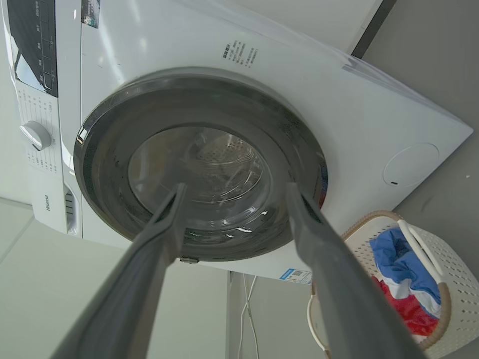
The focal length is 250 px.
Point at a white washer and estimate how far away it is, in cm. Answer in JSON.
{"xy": [177, 91], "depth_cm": 34.8}
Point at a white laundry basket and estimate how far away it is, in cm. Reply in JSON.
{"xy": [465, 314], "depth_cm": 33.2}
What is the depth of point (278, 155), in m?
0.44
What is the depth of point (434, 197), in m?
0.52
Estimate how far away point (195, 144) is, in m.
0.49
